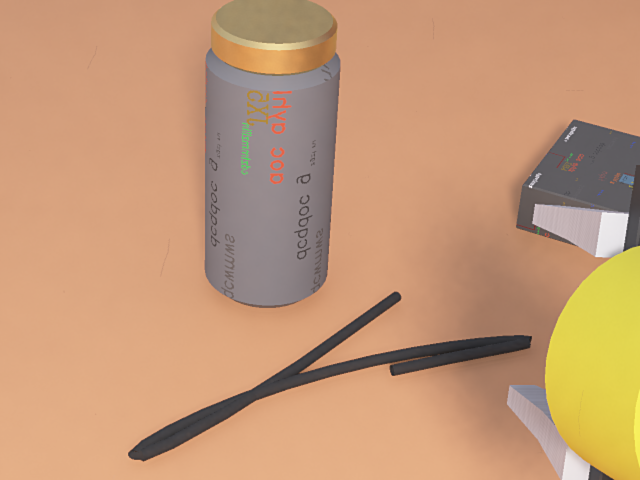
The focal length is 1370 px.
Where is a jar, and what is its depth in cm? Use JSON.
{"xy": [270, 149], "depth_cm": 60.0}
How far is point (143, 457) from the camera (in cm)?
55.9
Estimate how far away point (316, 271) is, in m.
0.650
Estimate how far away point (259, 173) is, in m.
0.607
